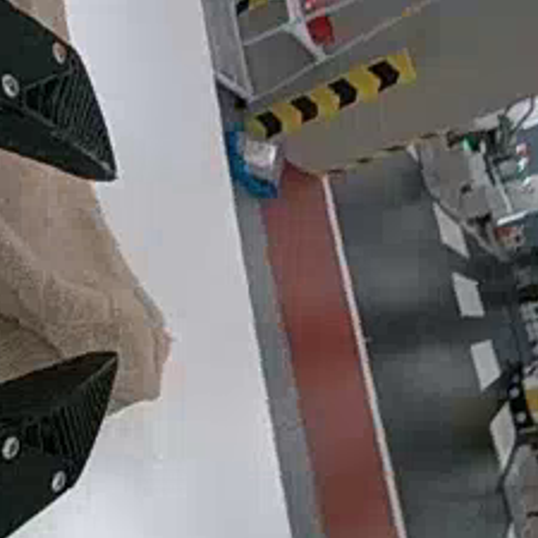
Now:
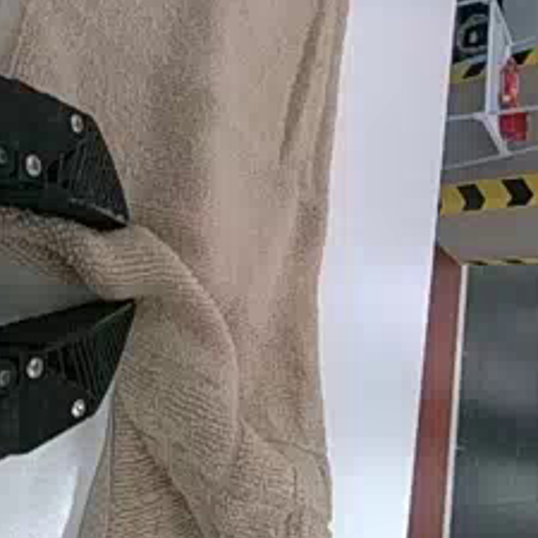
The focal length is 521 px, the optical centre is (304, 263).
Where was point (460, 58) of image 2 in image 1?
out of view
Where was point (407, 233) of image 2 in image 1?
[185, 93]
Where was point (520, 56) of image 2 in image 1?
out of view
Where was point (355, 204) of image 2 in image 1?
[119, 67]
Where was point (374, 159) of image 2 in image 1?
[129, 30]
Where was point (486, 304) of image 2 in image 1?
[355, 209]
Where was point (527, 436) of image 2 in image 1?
[425, 315]
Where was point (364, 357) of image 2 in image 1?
[167, 190]
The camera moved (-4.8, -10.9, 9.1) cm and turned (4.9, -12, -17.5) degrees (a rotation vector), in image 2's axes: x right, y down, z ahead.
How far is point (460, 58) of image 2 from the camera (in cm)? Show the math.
Match in image 1: out of view, so can't triangulate
Depth ≈ 249.1 cm
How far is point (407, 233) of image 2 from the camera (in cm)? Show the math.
Match in image 1: (185, 93)
Lens distortion: small
With the camera's turn undone = (185, 93) rotated by (-4.9, 12, 17.5) degrees = (343, 132)
Parallax in y = 132 − 233 = -101 px
Pixels from centre = 132 − 263 = -131 px
Depth = (focal length × move down − pixels from centre × move ahead) / parallax = (521 × (-10.9) − (-131) × 9.1) / (-101) = (-5678.9 − (-1192.1)) / (-101) = -4486.8 / (-101) = 44.4 cm
